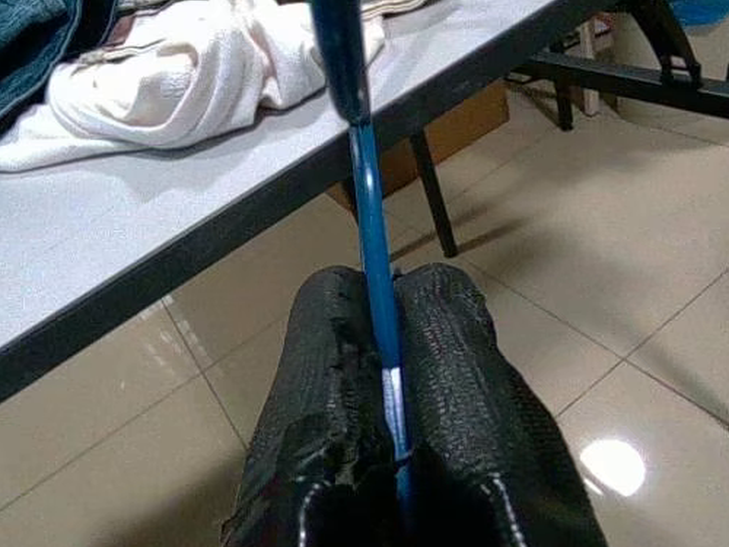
Which of the surface at (330, 334) and the surface at (658, 387) is at the front, depth-wise? -> the surface at (330, 334)
i need the depth for the surface at (37, 245)
[inches] -> 8.0 inches
From where this photo was taken, how far away is the surface at (209, 69), in inches? -> 8.2 inches
distance from camera to the surface at (346, 333), in inches? -> 2.9 inches
Can you tell if the surface at (98, 184) is closer to the camera than the surface at (31, 362)? -> no
Based on this photo, what's the distance between the surface at (346, 333) and the surface at (31, 362), in inches? -> 5.8 inches
Measure the straight-line distance from the surface at (658, 387) to the surface at (98, 184). [inches] -> 35.1 inches
